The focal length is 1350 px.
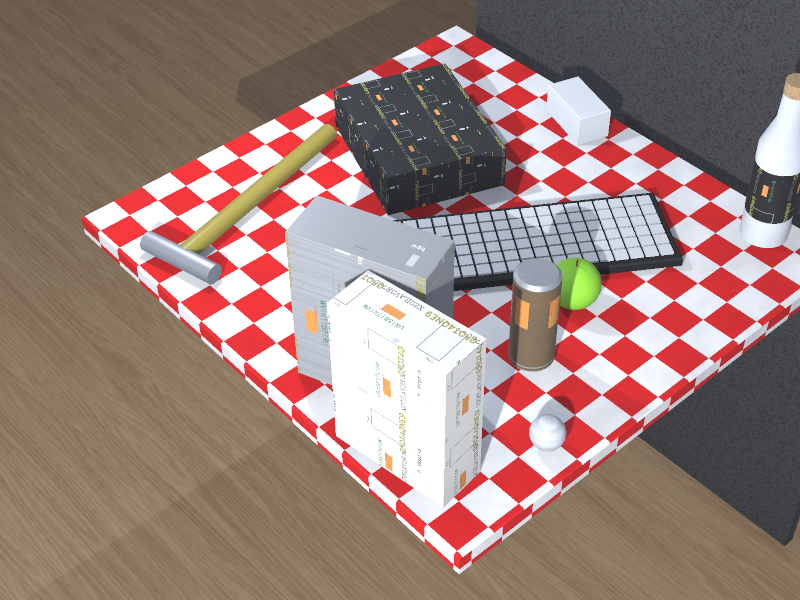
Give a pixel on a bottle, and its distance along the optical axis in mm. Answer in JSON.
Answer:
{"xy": [775, 175], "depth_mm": 1602}

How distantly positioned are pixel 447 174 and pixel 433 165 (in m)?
0.027

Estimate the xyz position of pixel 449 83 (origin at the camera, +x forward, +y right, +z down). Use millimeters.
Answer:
(1833, 67, -295)

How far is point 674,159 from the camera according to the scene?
180.9 cm

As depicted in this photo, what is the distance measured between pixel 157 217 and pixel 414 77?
0.403m

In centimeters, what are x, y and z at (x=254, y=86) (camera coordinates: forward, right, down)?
(305.1, -33.0, -48.4)

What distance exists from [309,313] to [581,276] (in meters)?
0.331

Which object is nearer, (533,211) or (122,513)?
(533,211)

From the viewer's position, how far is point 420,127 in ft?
5.785

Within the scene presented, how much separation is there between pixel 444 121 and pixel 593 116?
0.205 m

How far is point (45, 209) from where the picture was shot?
9.025 feet

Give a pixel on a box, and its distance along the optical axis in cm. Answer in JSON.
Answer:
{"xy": [419, 138], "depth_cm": 174.7}

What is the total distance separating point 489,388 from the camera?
1.517 metres

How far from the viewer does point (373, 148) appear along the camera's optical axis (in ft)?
5.684

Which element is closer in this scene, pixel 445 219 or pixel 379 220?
pixel 379 220

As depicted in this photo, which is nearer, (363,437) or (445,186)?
(363,437)

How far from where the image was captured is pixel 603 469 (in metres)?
2.253

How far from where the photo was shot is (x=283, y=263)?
1670mm

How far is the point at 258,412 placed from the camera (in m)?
2.352
